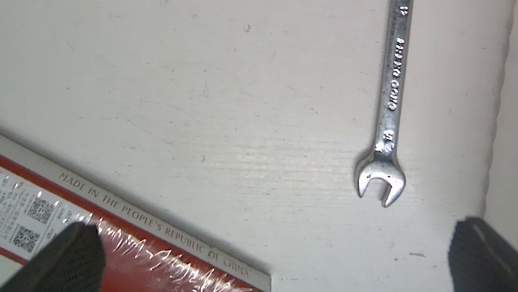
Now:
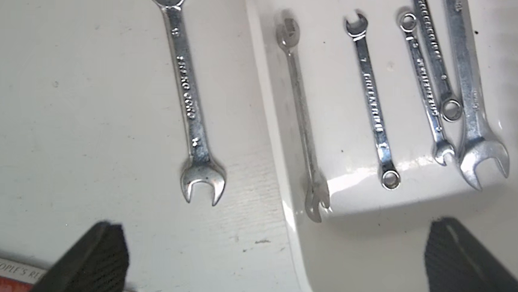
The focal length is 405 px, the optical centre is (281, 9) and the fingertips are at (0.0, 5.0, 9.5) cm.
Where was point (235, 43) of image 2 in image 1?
[457, 41]
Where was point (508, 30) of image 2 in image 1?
out of view
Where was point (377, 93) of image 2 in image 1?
out of view
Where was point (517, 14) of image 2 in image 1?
out of view
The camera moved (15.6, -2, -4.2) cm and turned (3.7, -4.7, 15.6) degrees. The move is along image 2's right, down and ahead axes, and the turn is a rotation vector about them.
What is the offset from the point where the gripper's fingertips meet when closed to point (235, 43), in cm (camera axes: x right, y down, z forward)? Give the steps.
In image 1: (457, 41)
Lens distortion: small
With the camera's turn undone = (457, 41) rotated by (-3.7, 4.7, -15.6) degrees = (504, 14)
Shift in x = 504 - 235 = 269 px
Pixels from centre = 504 - 281 = 223 px
Depth = (focal length · move right - pixels from centre · move ahead) / shift = (405 · 15.6 - 223 · (-4.2)) / 269 = (6318 - (-936.6)) / 269 = 7254.6 / 269 = 27.0 cm
Right of the camera ≈ -3.0 cm
Down from the camera ≈ 2.1 cm
Offset = (right, down, depth) - fingertips = (-3.0, 2.1, 27.0) - (0.0, 5.0, 9.5) = (-3.0, -2.9, 17.5) cm
Between the fingers? no
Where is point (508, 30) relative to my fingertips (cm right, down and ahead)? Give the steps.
In image 1: out of view, so can't triangulate
Estimated depth ≈ 25.7 cm
Right of the camera ≈ 14.5 cm
Down from the camera ≈ 1.2 cm
Offset = (right, down, depth) - fingertips = (14.5, 1.2, 25.7) - (0.0, 5.0, 9.5) = (14.5, -3.8, 16.2) cm
Between the fingers? no
